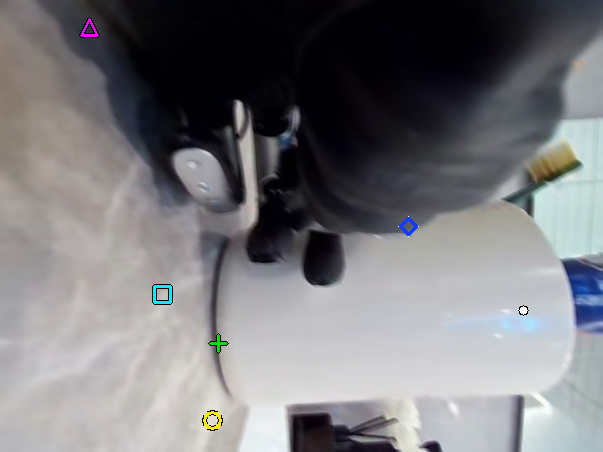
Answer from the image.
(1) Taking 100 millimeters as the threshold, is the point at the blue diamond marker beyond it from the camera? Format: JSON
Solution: {"result": false}
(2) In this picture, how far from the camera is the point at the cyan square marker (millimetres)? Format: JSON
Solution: {"result_mm": 93}
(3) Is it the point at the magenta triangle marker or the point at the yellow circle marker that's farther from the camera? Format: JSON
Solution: {"result": "point at the yellow circle marker"}
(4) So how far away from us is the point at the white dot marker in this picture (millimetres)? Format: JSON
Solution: {"result_mm": 115}
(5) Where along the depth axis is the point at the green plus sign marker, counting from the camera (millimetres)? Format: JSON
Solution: {"result_mm": 130}
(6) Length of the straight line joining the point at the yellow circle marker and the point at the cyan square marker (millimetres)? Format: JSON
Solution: {"result_mm": 68}
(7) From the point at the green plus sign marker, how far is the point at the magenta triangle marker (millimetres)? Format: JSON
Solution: {"result_mm": 119}
